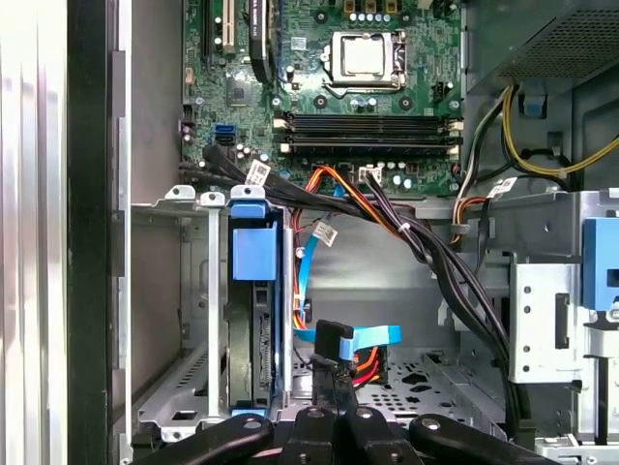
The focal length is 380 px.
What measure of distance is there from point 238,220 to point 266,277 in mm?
33

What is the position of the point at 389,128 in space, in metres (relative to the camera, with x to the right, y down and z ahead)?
(0.068, -0.093, 0.328)

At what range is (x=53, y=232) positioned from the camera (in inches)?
6.88

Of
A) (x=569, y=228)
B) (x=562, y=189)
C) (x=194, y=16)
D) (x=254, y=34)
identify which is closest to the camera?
(x=569, y=228)

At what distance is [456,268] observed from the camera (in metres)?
0.261

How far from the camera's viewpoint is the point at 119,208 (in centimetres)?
18.1

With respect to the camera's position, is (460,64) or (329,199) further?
(460,64)

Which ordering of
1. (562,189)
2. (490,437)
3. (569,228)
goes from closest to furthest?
(490,437) → (569,228) → (562,189)

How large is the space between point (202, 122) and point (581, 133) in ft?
1.098

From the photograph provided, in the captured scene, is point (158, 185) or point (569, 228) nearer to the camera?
point (569, 228)

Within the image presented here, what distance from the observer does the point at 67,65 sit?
17.4 centimetres

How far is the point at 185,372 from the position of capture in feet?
0.874

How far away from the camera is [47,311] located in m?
0.177

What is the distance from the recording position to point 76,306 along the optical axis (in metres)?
0.175

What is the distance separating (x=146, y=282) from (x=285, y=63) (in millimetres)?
215

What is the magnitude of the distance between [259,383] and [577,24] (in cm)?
28.1

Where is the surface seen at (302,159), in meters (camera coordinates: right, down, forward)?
(-0.006, -0.067, 0.331)

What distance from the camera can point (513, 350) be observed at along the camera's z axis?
0.194 m

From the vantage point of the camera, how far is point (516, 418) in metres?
0.208

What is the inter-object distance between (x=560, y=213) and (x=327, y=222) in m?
0.153

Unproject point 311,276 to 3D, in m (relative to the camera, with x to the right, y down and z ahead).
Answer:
(0.002, 0.036, 0.351)

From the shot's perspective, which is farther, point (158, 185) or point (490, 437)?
point (158, 185)

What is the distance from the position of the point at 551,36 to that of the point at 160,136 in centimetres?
27.3
